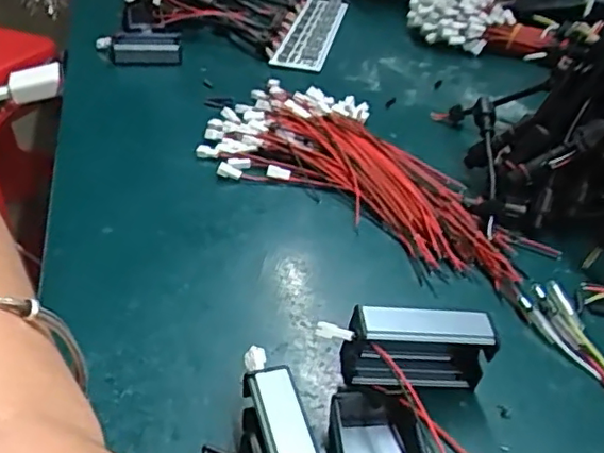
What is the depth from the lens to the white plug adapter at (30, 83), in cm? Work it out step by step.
Edge pixels: (8, 91), (61, 78)
Physical size across the line of sight ~ 5.3 cm
Apparent size = sqrt((61 - 8)**2 + (91 - 78)**2) = 55 px
Focal length ~ 640 px
Distance from the camera = focal length * physical size / apparent size = 640 * 5.3 / 55 = 61.7 cm
